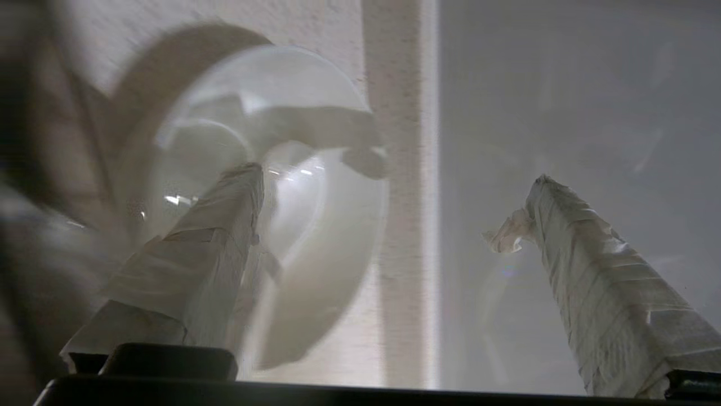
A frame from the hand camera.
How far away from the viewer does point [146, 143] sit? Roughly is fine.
14 centimeters
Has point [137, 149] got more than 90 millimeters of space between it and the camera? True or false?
true
